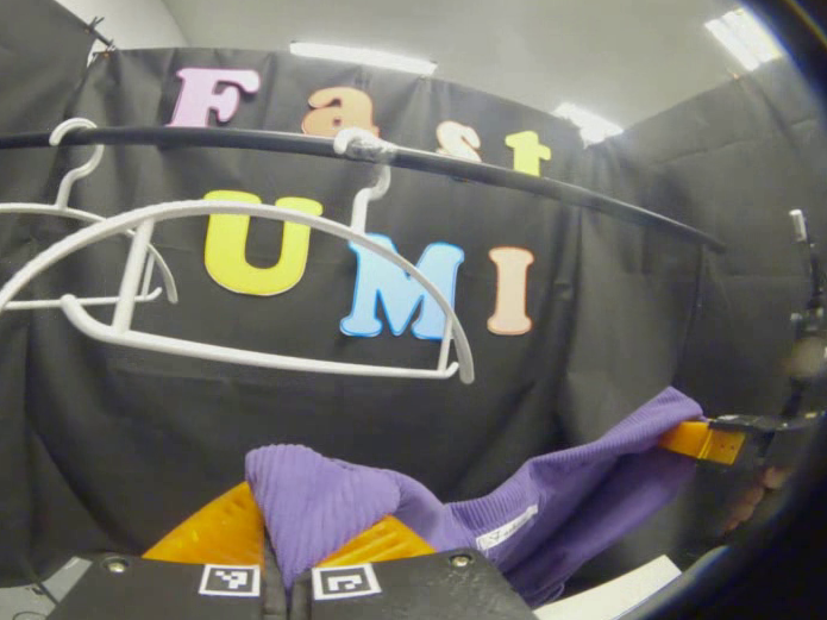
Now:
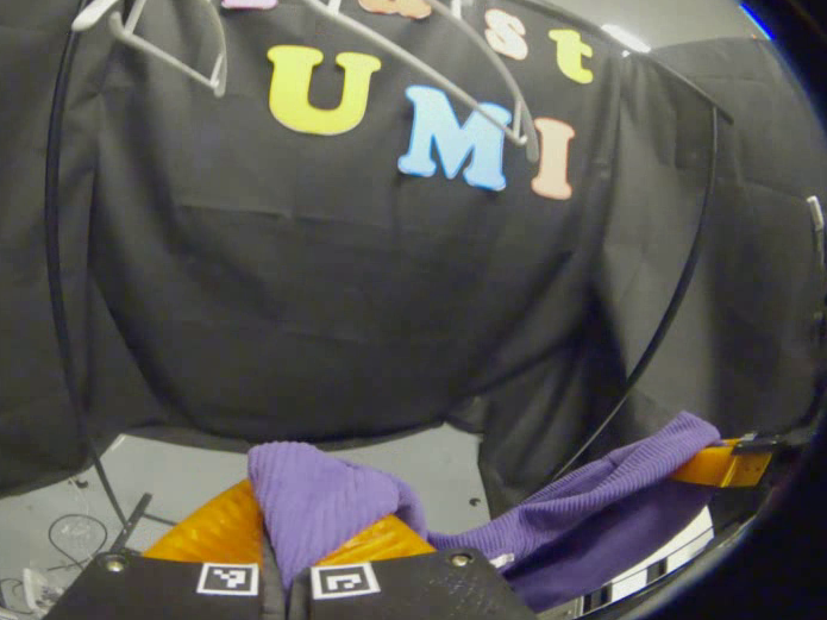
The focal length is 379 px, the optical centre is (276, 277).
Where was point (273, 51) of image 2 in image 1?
[210, 197]
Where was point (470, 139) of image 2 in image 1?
[418, 289]
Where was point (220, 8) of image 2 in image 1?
[160, 142]
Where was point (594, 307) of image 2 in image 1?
[558, 435]
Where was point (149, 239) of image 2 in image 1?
[86, 395]
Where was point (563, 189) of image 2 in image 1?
[521, 323]
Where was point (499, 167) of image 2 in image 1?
[451, 309]
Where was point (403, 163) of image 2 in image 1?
[346, 325]
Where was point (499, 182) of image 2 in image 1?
[451, 326]
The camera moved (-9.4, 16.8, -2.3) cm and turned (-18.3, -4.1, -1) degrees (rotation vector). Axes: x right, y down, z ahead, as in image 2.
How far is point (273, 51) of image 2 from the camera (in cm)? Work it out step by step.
Match in image 1: (210, 197)
Lens distortion: too large to triangulate
Depth ≈ 90.6 cm
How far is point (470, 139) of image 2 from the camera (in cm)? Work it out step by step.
Match in image 1: (418, 289)
Lens distortion: too large to triangulate
Depth ≈ 85.7 cm
